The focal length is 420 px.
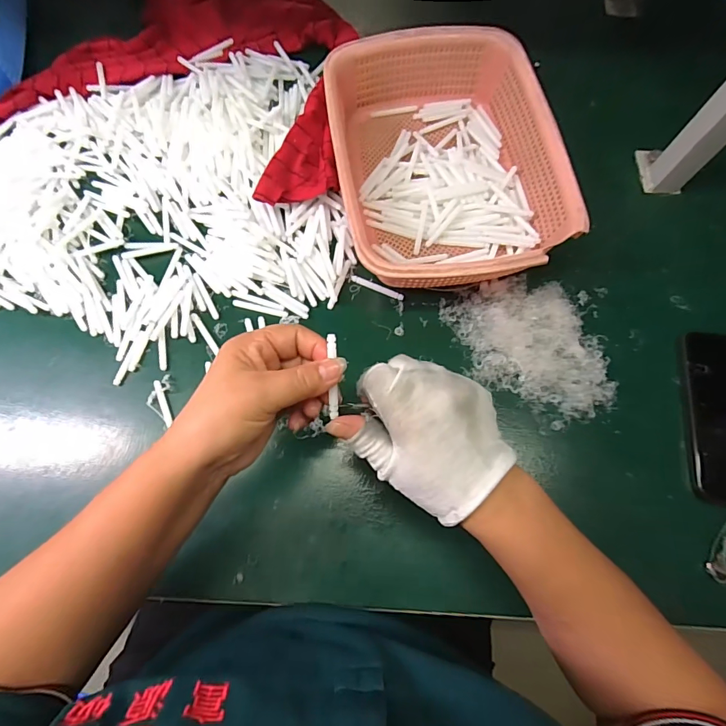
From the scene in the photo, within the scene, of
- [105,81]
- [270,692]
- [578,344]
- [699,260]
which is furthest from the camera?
[105,81]

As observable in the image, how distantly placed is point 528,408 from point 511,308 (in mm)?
101

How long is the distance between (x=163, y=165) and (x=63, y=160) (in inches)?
4.54

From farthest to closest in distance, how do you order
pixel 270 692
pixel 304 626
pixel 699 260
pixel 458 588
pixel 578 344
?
pixel 699 260
pixel 578 344
pixel 458 588
pixel 304 626
pixel 270 692

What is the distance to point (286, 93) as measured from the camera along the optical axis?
20.52 inches

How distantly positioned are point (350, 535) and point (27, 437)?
320 mm

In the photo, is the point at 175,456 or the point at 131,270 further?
the point at 131,270

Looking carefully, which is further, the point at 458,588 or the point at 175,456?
the point at 458,588

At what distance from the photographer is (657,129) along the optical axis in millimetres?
494

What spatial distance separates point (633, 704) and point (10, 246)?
26.54 inches

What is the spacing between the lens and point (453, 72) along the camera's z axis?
19.04 inches

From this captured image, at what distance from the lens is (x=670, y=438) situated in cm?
39.3

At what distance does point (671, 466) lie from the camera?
0.386 meters

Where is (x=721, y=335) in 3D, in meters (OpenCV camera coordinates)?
(0.342, -0.026, 0.397)

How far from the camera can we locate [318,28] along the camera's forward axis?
526 mm

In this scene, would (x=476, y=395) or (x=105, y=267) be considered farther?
(x=105, y=267)

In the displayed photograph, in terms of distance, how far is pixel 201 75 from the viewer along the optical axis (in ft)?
1.691

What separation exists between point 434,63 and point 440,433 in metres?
0.437

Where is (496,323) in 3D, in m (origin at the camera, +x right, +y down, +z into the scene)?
(0.130, -0.039, 0.406)

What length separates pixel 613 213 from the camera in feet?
1.550

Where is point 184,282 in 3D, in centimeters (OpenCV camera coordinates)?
(-18.9, -8.5, 44.2)

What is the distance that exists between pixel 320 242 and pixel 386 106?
20.3cm

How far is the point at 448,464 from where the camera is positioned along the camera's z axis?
27.1 cm
